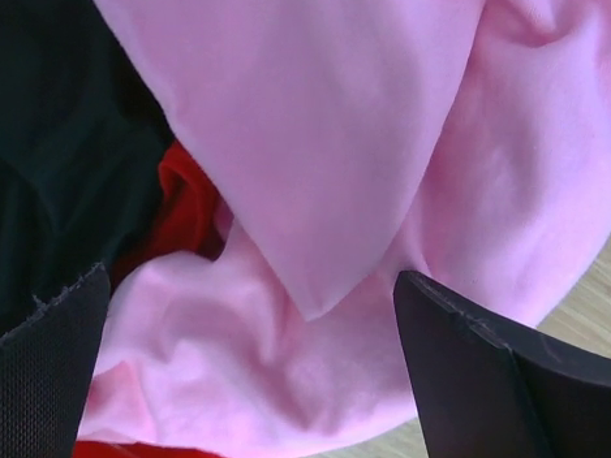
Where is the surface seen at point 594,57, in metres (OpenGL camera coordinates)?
(0.076, 0.045, -0.139)

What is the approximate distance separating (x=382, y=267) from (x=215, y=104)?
0.07 m

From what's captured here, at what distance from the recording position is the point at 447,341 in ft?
0.37

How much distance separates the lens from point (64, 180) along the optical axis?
180 mm

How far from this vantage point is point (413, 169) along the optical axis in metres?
0.14

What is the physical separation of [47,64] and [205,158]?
7.6 centimetres

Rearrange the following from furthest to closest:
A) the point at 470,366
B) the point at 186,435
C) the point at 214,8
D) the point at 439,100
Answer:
the point at 186,435
the point at 214,8
the point at 439,100
the point at 470,366

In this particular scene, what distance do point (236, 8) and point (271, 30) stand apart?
15 millimetres

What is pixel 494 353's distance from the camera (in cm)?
9.1

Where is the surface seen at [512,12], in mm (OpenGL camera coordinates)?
(56, 59, -140)

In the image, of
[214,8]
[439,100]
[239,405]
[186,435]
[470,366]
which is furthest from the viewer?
[186,435]

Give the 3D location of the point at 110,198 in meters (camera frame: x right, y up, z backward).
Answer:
(-0.073, 0.011, -0.185)

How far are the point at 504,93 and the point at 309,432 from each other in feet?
0.38

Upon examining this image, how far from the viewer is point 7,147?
0.18 meters

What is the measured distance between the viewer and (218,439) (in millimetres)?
201

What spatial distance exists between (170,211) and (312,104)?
0.255 feet

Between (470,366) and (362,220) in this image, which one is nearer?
(470,366)

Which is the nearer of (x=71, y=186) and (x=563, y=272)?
(x=563, y=272)

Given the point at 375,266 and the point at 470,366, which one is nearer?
the point at 470,366

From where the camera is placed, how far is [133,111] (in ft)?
0.59

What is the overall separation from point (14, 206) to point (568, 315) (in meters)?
0.30

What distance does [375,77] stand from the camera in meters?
0.14

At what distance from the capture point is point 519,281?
0.15m
